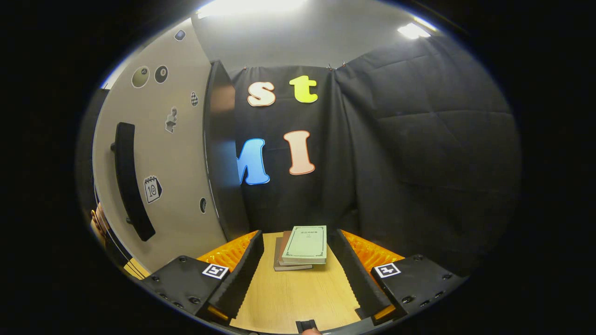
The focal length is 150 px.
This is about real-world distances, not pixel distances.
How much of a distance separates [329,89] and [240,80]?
25.39 inches

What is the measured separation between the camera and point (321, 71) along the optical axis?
0.885 m

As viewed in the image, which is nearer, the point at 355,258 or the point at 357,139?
the point at 355,258

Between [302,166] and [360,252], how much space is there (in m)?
0.823

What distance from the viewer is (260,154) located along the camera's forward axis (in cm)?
85.6

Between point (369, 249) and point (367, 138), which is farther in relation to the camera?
point (367, 138)

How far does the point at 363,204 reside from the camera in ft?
2.672

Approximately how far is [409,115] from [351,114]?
14.73 inches

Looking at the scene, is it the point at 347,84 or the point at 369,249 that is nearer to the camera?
the point at 369,249

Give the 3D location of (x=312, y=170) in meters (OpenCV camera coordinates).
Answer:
(0.085, -0.006, 0.921)

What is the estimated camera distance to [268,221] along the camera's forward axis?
0.889m

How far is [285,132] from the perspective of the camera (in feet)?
2.921

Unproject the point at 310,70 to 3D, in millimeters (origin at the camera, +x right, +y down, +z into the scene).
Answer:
(86, -855, 878)

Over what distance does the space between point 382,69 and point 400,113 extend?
1.228 ft

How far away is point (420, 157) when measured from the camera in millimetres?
556

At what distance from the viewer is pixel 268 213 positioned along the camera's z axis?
89.0 centimetres

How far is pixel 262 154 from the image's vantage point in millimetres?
868

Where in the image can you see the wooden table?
[293,292]
